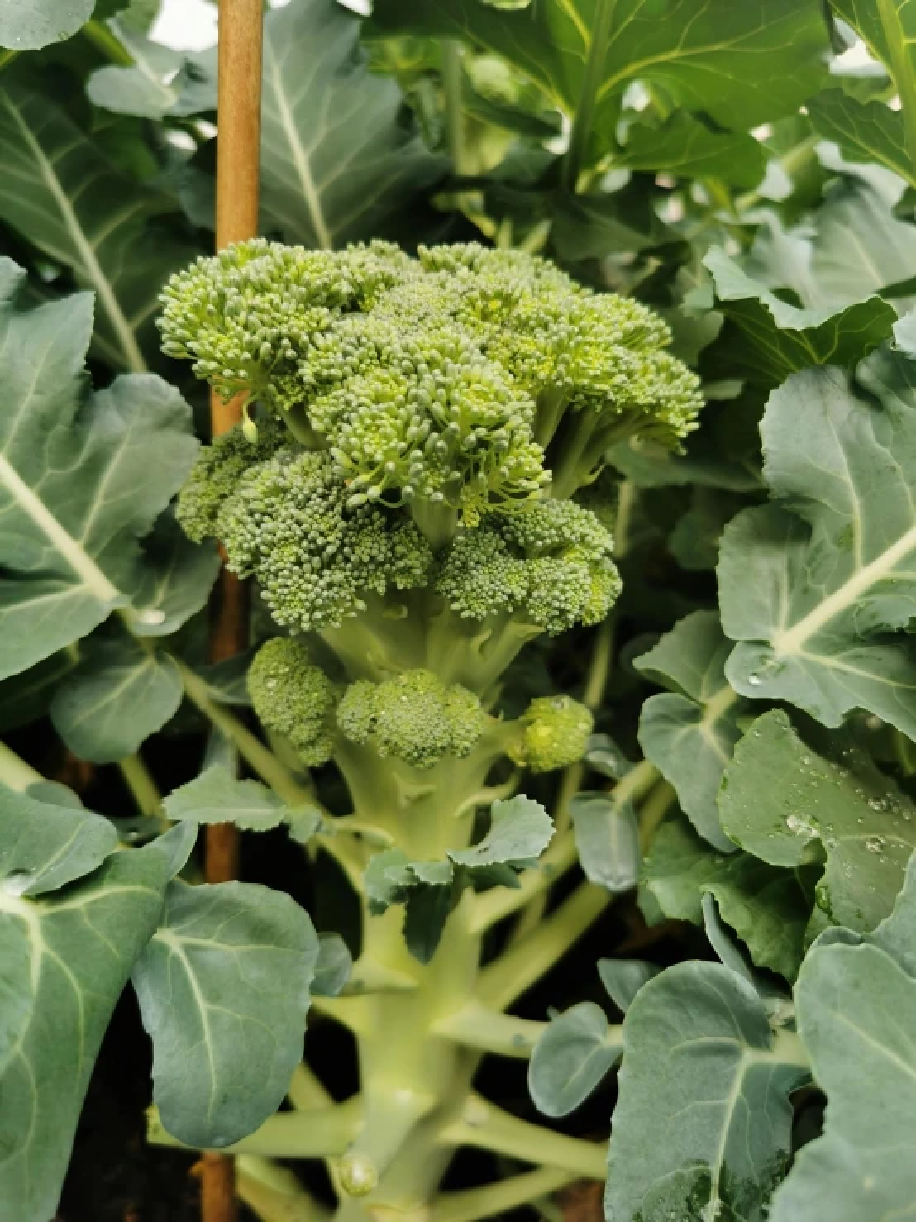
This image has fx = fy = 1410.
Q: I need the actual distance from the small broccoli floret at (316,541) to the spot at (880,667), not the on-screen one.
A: Roughly 14 centimetres.
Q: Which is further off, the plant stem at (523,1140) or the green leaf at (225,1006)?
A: The plant stem.
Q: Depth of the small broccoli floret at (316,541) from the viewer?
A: Roughly 33 centimetres.
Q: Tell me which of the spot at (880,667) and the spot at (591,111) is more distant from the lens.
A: The spot at (591,111).
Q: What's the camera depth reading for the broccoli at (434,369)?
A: Roughly 32 centimetres.
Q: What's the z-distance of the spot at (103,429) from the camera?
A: Roughly 38 centimetres.
